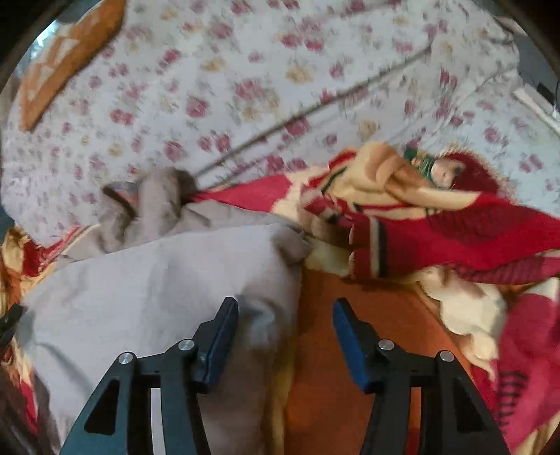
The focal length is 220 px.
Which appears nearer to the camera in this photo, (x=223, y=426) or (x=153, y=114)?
(x=223, y=426)

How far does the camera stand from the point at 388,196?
17.6cm

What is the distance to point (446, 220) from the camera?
142 mm

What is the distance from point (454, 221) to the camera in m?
0.137

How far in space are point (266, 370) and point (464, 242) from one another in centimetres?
17.3

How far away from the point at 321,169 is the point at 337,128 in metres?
0.052

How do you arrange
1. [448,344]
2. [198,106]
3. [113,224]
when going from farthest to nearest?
[113,224]
[198,106]
[448,344]

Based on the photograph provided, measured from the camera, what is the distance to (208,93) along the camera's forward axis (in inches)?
7.58

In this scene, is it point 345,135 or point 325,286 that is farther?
point 345,135

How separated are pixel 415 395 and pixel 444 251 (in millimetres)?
104

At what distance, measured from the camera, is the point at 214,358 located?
0.230 feet

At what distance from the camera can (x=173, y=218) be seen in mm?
204

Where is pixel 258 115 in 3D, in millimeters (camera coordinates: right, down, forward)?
(-26, -145, 204)

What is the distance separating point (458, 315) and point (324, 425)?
121 mm

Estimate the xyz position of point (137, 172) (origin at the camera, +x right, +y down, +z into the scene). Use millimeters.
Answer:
(-197, -103, 233)

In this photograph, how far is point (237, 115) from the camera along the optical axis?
204 millimetres

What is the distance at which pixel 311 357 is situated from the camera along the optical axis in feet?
0.415

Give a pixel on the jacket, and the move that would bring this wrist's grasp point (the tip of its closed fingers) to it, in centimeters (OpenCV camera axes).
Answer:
[151, 287], offset (-8.8, -1.0, -0.7)
